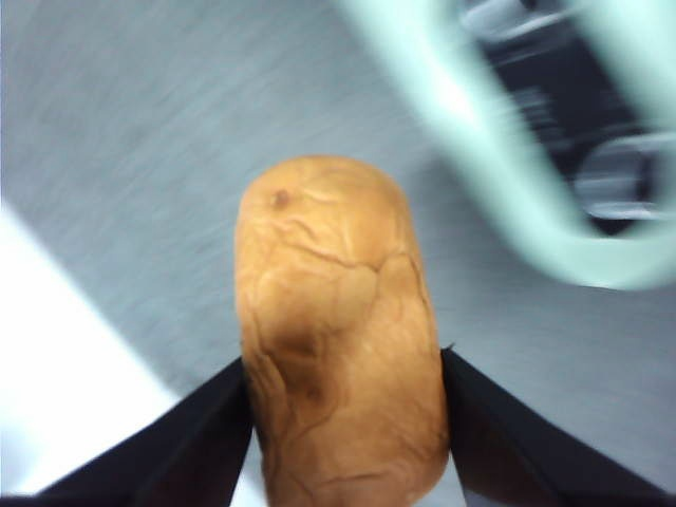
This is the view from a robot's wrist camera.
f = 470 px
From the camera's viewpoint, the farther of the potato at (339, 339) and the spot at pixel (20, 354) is the spot at pixel (20, 354).
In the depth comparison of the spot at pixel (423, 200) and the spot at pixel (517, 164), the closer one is the spot at pixel (517, 164).
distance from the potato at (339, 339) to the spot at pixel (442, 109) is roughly 133 mm
